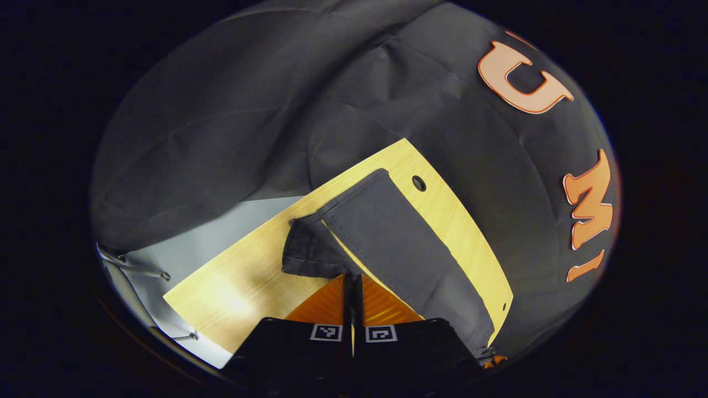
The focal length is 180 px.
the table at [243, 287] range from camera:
0.20 metres
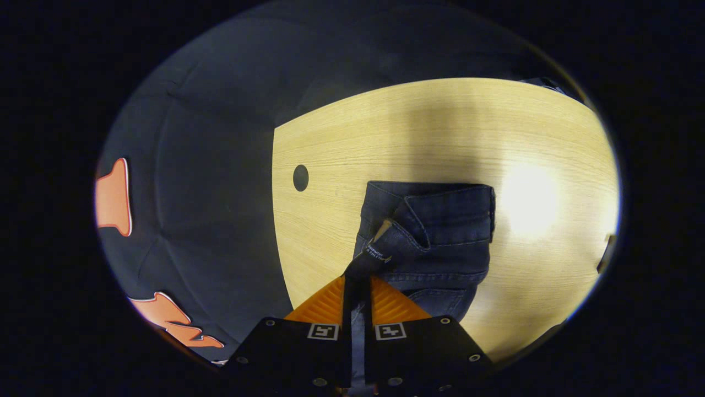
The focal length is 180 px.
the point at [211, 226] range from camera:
0.31 metres
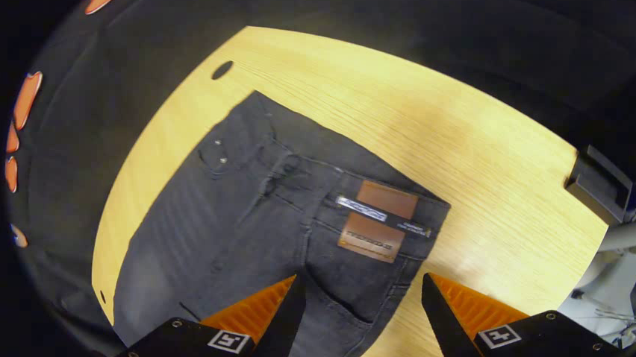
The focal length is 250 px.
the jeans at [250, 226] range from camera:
0.25 metres
